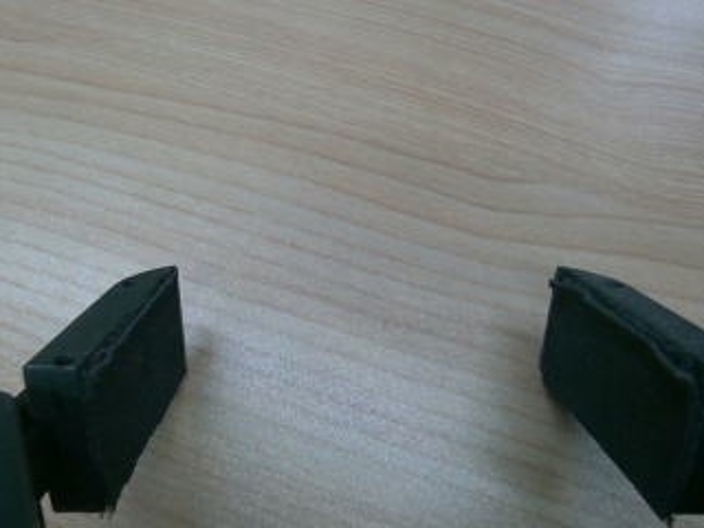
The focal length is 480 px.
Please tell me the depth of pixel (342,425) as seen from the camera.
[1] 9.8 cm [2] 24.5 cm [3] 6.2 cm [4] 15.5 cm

1

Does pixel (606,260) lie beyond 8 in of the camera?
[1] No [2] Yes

1

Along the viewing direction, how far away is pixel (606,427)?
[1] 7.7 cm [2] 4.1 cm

1

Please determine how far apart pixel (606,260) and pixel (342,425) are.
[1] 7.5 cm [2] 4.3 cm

1

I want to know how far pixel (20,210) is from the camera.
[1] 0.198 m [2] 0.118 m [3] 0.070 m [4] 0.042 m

2

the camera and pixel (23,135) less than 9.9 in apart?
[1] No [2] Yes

2

